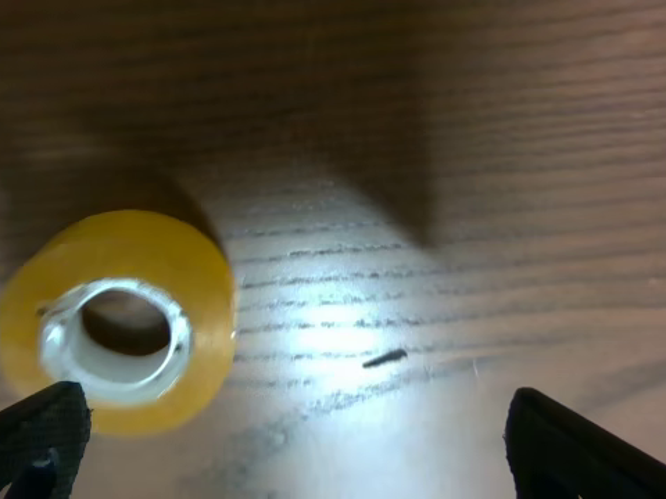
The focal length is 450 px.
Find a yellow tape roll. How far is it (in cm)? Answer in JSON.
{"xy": [133, 251], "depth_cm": 9.7}
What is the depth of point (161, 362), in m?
0.111
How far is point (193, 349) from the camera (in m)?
0.106
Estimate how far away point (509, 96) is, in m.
0.109
